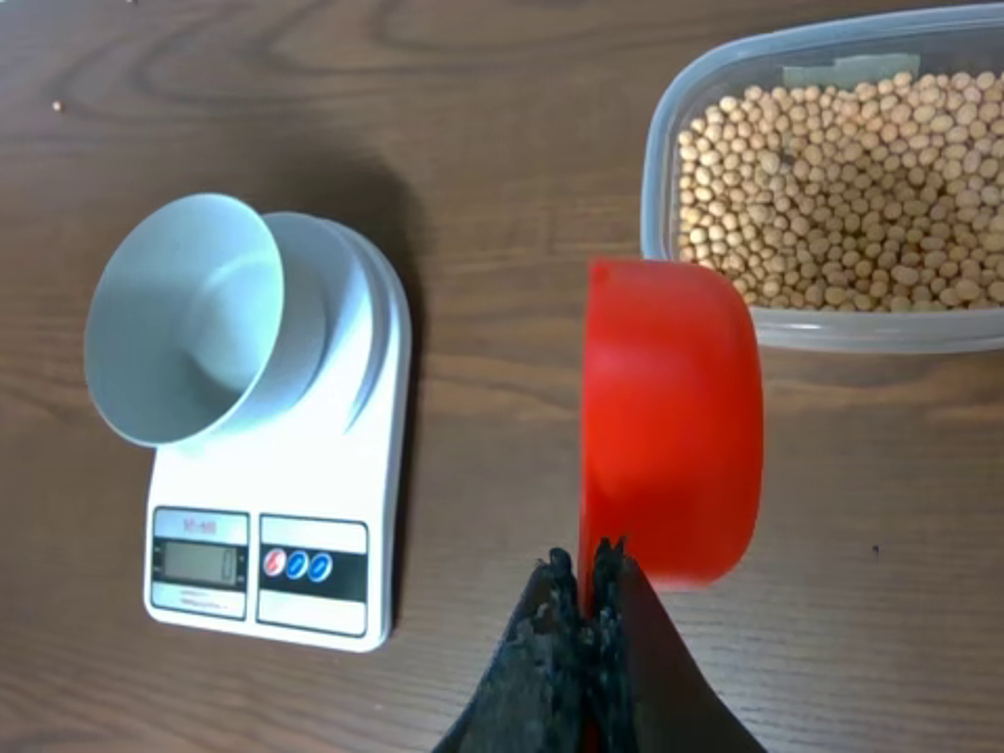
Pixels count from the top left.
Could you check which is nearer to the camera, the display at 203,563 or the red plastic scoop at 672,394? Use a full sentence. Between the display at 203,563 and the red plastic scoop at 672,394, the one closer to the camera is the red plastic scoop.
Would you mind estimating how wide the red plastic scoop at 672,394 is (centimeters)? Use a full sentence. The red plastic scoop at 672,394 measures 3.0 cm across.
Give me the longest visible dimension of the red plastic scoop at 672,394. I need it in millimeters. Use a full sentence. The longest measurement of the red plastic scoop at 672,394 is around 55 mm.
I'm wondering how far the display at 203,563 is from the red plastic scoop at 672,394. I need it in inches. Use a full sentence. The real-world distance between the red plastic scoop at 672,394 and the display at 203,563 is approximately 13.4 in.
